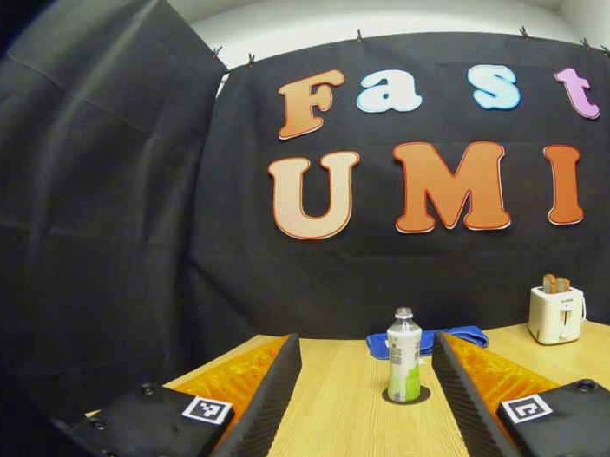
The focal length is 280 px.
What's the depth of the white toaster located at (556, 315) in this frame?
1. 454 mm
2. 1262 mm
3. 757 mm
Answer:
1
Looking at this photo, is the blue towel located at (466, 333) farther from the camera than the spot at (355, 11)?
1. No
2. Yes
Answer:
1
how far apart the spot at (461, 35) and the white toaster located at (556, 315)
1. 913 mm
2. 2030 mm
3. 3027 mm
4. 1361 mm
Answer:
4
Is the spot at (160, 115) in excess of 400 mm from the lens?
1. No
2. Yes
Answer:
2
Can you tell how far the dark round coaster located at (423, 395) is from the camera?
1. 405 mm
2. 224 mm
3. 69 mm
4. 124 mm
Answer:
1
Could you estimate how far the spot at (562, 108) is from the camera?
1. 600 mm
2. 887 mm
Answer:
1
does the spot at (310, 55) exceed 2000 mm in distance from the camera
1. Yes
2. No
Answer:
2
